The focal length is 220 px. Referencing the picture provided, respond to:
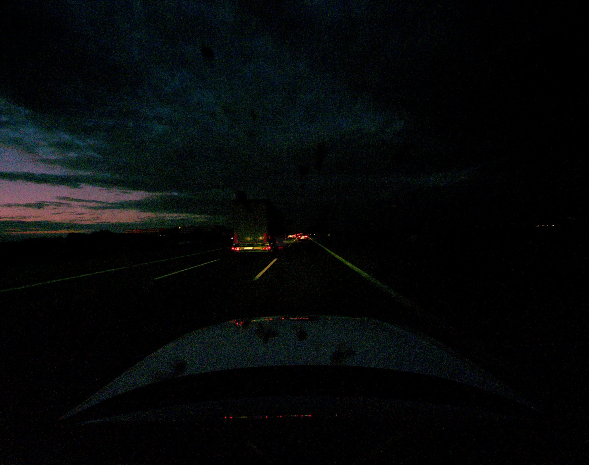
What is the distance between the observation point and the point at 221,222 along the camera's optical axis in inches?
548

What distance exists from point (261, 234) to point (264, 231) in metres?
0.34

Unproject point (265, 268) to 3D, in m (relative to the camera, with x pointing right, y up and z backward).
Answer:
(-1.52, -1.64, -9.94)

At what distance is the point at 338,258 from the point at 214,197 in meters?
8.52

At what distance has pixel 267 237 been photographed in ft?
48.0

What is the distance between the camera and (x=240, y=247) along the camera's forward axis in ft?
49.4

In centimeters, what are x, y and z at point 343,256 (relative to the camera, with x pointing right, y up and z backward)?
(292, -160, -1418)

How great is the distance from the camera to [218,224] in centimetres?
1390

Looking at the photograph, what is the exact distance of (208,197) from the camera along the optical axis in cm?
1362

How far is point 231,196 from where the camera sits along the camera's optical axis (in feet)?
46.2

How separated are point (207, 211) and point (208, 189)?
135 cm

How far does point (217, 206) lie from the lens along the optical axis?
13.8 metres

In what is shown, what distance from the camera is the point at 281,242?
24963 mm

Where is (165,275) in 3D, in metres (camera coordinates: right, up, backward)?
(-5.26, -1.72, -8.71)

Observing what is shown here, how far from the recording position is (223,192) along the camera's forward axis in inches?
542
